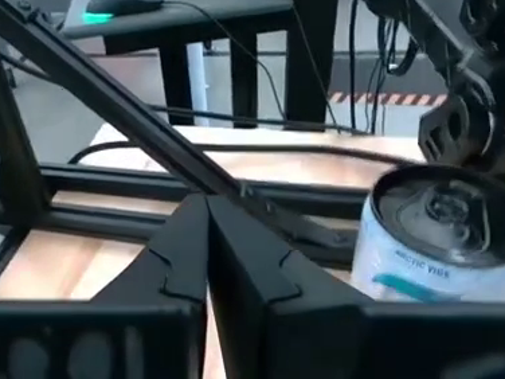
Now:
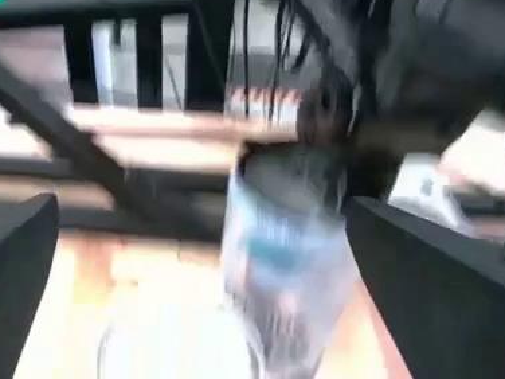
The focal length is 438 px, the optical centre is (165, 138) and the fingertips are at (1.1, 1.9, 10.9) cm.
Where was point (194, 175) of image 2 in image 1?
[305, 191]
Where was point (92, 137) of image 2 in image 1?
[204, 156]
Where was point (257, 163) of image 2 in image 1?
[391, 190]
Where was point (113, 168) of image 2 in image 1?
[229, 185]
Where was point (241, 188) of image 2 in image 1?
[377, 218]
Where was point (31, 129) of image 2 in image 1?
[147, 148]
